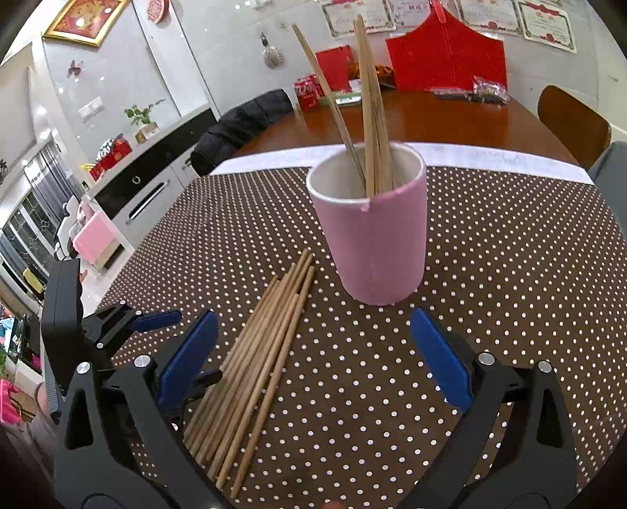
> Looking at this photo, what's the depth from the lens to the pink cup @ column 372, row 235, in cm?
approx. 14.0 centimeters
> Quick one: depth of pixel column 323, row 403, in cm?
approx. 15.1 centimeters
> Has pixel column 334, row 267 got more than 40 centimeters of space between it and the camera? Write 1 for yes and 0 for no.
0
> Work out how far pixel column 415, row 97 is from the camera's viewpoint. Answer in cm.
approx. 60.4 centimeters
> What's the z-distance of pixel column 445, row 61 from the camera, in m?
approx. 0.526 meters
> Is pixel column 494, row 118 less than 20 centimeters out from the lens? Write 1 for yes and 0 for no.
0
